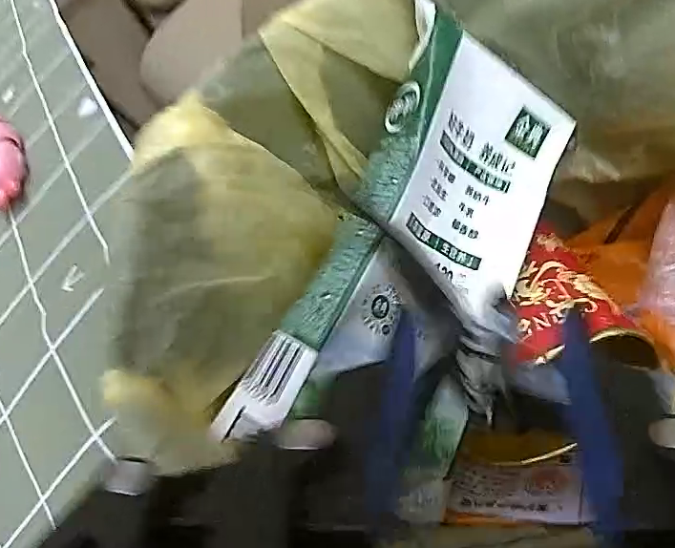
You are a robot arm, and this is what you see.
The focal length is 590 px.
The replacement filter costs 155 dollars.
1. Compare point (537, 290) with point (221, 528): which one is closer to the camera?
Point (221, 528)
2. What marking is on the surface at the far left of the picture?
White grid lines
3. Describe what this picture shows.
A gripper with blue-tipped fingers is over a pile of packaging, including a green and white carton with Chinese text, a yellowish plastic bag and a red item with gold designs, beside a green gridded surface.
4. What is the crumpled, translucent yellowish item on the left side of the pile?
Bag
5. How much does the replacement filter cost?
155 dollars
6. camera to point (42, 359) distance pls
Around 10.2 inches
7. Distance of the green-and-white pack @ (476, 164) from the lens?
Around 7.3 inches
8. If I'm looking through this camera, how far away is the spot @ (218, 221)?
Around 6.8 inches
